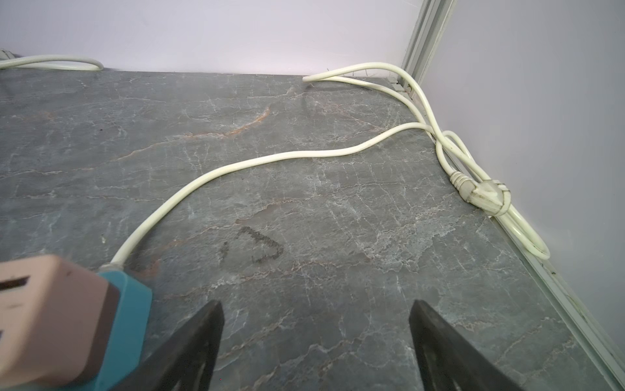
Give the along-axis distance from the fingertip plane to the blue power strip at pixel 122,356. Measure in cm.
0.7 centimetres
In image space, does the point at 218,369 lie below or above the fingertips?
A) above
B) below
B
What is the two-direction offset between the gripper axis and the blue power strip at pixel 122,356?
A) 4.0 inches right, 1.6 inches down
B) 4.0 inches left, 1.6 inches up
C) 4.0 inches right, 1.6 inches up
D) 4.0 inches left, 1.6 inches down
D
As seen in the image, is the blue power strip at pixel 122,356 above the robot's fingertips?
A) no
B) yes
A
